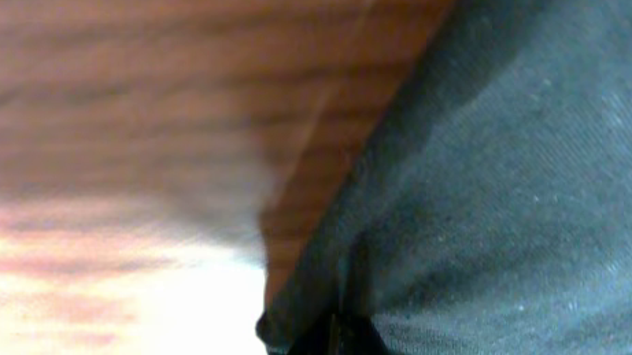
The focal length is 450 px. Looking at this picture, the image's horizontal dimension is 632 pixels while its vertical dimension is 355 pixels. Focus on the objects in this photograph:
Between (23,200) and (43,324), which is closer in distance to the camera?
(23,200)

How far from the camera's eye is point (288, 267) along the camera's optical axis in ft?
0.298

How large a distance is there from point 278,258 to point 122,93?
0.137 ft

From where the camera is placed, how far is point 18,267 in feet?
0.287

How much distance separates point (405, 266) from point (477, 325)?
0.025 meters

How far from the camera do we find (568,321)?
9.9cm

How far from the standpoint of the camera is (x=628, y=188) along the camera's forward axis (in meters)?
0.081

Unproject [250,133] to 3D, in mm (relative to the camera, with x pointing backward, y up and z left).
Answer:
(-71, 7, 10)

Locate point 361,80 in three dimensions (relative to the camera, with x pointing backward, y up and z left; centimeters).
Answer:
(-6.7, 1.5, -0.7)

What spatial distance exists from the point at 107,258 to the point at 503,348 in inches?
3.54

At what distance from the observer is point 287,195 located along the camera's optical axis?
7.9 centimetres

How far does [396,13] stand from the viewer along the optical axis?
0.200ft

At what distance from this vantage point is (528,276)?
9.1 cm

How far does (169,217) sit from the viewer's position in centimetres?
8.1

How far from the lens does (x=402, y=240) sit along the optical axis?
3.42 inches

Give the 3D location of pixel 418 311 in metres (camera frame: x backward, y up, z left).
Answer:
(-0.095, -0.029, -0.022)

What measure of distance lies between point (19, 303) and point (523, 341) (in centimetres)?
11.0

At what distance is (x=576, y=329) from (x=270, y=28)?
97 mm

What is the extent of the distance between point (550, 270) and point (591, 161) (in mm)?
25

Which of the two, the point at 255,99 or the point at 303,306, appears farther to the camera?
the point at 303,306

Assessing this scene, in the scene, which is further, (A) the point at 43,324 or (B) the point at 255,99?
(A) the point at 43,324
